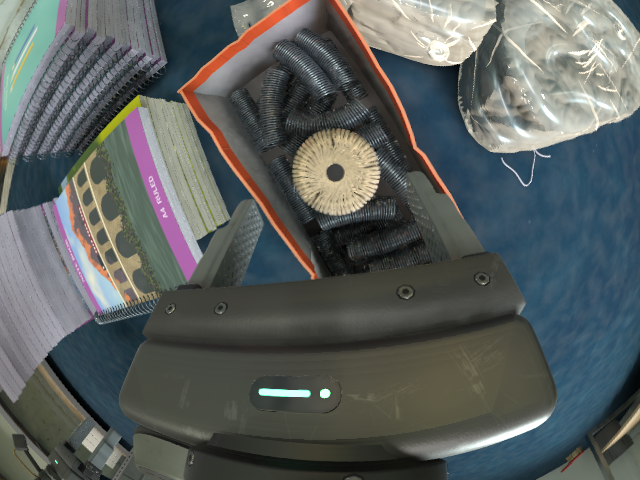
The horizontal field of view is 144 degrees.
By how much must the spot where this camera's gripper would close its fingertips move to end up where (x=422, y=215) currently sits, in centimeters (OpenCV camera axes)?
(4.2, 1.3, -3.8)

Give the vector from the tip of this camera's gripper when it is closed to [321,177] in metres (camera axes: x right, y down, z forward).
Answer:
(-0.005, -0.024, 0.043)

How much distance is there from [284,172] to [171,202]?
13.5 cm

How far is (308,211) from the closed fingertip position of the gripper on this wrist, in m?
0.16

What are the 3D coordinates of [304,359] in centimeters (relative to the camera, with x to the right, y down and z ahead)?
(-0.3, 2.5, 5.0)

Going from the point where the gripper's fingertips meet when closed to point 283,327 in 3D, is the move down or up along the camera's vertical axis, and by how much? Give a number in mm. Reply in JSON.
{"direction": "down", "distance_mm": 46}

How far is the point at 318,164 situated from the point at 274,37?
17.1cm

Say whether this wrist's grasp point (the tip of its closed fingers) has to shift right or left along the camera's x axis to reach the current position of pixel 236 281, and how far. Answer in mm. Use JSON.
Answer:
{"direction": "left", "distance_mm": 47}

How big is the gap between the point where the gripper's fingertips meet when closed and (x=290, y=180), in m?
0.16

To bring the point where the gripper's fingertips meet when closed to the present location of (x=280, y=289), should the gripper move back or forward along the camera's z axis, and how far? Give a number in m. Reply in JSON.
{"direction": "back", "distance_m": 0.082}

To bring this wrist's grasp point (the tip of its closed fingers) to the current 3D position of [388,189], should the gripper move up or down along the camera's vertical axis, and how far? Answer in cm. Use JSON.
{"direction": "up", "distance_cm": 4.0}

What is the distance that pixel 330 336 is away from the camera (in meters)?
0.05

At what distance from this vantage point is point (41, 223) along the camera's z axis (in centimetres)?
31.2

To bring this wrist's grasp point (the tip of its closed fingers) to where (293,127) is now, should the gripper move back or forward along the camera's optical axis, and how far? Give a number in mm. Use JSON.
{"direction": "forward", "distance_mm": 101}

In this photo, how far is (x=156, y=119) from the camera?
0.24 meters

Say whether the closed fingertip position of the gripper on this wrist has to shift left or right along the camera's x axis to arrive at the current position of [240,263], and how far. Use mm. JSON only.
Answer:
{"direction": "left", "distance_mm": 46}

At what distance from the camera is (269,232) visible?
0.35 m

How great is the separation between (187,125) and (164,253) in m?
0.18

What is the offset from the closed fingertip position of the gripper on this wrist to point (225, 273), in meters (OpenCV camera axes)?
(-0.049, 0.040, -0.042)

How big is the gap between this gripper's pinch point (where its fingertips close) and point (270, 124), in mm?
154
